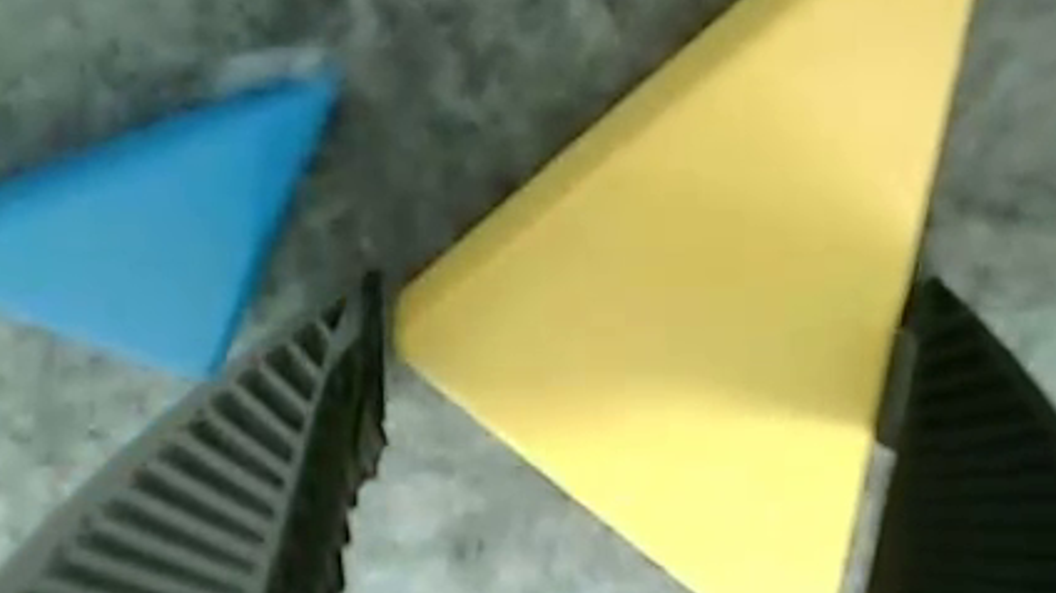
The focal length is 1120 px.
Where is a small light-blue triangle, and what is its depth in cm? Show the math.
Location: (133, 242)
Edge pixels: (92, 148), (175, 372)
Size in the image = √((175 − 92)² + (372 − 148)²) = 239 px
Actual size ≈ 2.4 cm
Distance = focal length × actual size / size in the image = 1120 × 2.4 / 239 = 11.2 cm
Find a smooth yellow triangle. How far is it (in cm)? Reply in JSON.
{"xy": [668, 322], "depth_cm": 11.4}
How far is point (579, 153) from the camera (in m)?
0.11
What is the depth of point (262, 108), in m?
0.10
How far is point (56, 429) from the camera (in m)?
0.13
